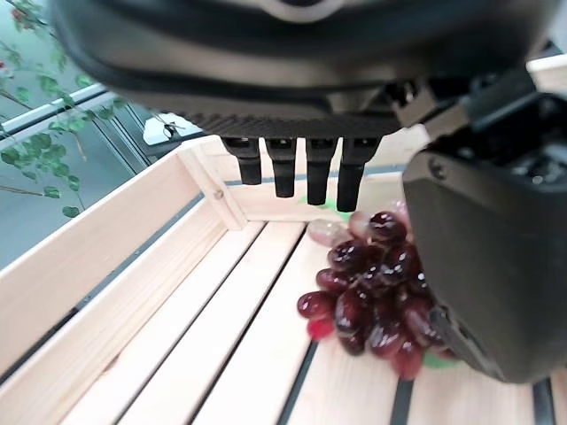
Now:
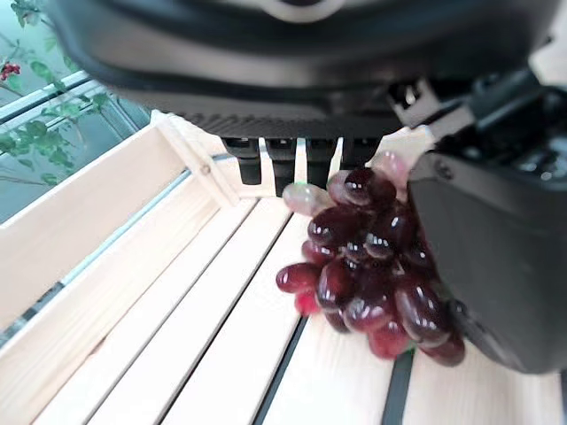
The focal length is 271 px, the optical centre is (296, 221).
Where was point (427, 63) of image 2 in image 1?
on the gripper
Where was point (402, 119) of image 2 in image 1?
on the gripper
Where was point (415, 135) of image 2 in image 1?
hidden
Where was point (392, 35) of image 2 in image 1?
on the gripper
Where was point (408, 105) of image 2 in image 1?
on the gripper
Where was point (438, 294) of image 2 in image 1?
hidden
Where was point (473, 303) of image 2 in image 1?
on the gripper
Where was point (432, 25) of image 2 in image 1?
on the gripper
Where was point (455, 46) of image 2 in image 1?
on the gripper
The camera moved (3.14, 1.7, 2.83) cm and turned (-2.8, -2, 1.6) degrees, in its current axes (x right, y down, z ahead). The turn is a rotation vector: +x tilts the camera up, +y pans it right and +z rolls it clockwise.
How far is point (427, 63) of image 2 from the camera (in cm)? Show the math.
Same point in image 1: it moves with the camera, so can't triangulate
Depth ≈ 4.8 cm
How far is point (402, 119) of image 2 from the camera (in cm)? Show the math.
Same point in image 1: it moves with the camera, so can't triangulate
Depth ≈ 6.4 cm
